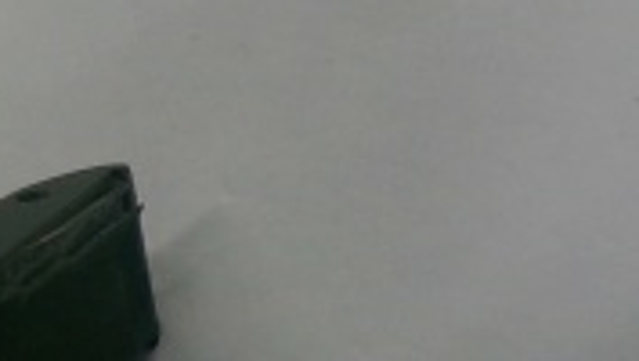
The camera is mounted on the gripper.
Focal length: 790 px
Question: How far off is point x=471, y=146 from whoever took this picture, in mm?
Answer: approximately 105 millimetres

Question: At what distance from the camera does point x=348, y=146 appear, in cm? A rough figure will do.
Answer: approximately 11 centimetres

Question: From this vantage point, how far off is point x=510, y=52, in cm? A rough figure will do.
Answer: approximately 11 centimetres

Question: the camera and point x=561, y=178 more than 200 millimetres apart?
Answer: no

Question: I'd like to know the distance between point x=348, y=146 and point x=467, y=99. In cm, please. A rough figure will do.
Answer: approximately 2 centimetres

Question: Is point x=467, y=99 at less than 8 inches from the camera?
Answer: yes

